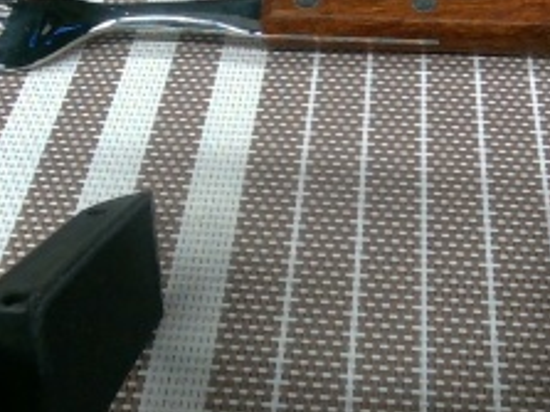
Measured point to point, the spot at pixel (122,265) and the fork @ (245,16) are 74 mm apart.
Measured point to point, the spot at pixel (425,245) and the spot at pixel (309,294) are 25 mm apart.
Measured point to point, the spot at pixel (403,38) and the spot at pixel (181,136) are 55 mm apart.
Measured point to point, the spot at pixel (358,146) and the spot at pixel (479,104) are 30 mm apart.
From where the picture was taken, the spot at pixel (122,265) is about 79 mm away.
